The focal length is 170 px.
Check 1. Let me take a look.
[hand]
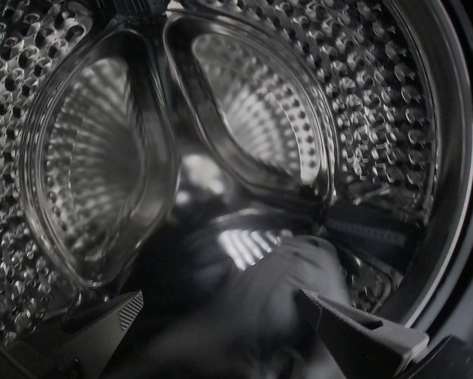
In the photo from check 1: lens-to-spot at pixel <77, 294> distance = 15.5 centimetres
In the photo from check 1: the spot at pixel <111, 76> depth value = 16.0 centimetres
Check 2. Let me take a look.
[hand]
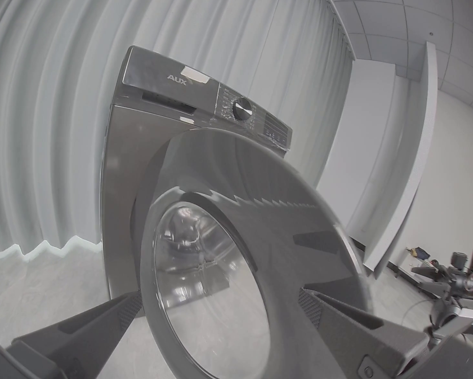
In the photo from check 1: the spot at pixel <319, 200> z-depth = 29.8 centimetres
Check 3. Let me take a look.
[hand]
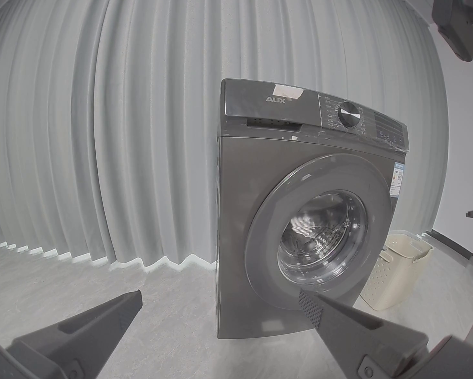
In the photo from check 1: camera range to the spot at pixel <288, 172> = 26.2 centimetres
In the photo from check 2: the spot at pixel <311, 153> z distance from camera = 202.7 centimetres
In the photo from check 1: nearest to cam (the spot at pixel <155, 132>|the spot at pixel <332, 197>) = The spot at pixel <155, 132>
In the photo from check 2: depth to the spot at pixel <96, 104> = 53.0 centimetres
